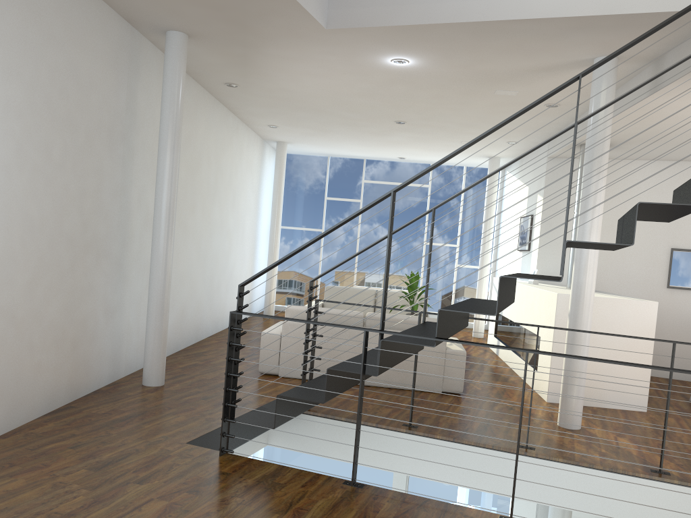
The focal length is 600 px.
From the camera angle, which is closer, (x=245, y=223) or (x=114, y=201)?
(x=114, y=201)

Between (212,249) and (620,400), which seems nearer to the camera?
(620,400)

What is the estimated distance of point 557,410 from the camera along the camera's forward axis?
437 cm

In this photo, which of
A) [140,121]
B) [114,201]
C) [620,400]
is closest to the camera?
[114,201]

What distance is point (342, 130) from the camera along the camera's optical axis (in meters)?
6.94

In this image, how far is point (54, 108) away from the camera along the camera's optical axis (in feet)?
10.4

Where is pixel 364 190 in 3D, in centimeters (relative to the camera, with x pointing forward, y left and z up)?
(906, -28, 127)

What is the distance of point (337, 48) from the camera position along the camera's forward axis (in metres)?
4.07

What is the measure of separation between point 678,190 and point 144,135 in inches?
134

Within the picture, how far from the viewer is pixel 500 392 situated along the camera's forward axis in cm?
482

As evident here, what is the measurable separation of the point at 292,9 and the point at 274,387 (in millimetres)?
2529

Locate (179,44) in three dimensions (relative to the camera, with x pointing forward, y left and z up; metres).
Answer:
(4.00, 1.11, 1.54)

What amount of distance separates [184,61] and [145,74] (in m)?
0.37

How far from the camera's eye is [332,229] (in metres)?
2.76

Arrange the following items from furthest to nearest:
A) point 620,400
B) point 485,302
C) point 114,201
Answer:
point 620,400 > point 114,201 > point 485,302

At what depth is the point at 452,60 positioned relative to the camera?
4.12 metres

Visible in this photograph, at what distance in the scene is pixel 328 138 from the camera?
7.54 metres

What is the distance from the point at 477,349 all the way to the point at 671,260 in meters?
2.23

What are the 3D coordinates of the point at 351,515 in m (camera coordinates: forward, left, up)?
(2.38, -0.03, -0.96)

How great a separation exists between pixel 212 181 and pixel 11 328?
10.8 ft

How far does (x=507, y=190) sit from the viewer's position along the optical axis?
27.9 ft

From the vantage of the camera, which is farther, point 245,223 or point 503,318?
point 245,223

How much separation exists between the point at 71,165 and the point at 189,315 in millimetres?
2463
